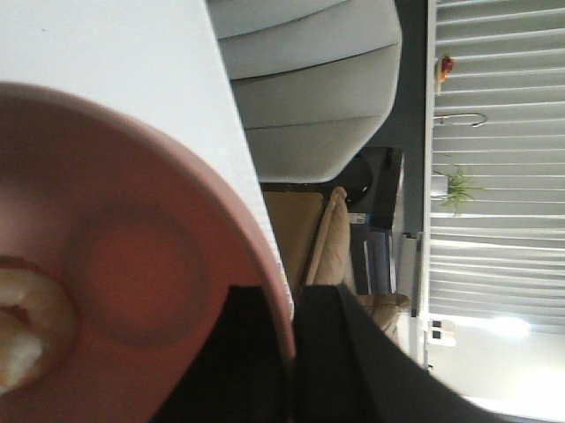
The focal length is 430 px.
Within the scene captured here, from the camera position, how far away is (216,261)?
0.153 metres

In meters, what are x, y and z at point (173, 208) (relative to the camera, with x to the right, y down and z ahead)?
(-0.037, 0.002, 0.150)

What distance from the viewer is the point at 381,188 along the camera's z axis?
188.5 centimetres

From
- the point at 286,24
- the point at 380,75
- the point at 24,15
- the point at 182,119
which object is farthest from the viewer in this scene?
the point at 380,75

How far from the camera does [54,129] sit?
0.409 feet

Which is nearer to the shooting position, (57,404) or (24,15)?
(57,404)

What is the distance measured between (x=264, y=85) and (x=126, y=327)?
89.7 centimetres

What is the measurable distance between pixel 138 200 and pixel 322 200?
1453mm

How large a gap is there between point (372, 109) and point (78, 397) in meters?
0.936

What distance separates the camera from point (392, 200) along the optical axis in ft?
5.981

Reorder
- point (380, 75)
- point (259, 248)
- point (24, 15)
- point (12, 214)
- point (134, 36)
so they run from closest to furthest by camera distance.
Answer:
1. point (259, 248)
2. point (12, 214)
3. point (24, 15)
4. point (134, 36)
5. point (380, 75)

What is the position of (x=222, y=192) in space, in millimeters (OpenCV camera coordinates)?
(-14, -2, 104)

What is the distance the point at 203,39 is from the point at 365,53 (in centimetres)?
57.7

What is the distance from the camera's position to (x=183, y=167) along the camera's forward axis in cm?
10.3

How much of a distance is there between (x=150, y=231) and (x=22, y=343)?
6.0 cm

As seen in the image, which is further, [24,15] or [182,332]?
[24,15]

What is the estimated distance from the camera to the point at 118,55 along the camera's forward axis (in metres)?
0.355

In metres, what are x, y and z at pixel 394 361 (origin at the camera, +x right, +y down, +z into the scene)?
(0.021, 0.030, 0.082)

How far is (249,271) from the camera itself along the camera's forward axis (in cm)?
14.8

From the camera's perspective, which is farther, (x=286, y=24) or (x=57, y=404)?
(x=286, y=24)

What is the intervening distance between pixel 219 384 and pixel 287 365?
1.6 cm

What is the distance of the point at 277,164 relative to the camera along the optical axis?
103.1 centimetres

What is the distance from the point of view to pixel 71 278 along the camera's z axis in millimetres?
168
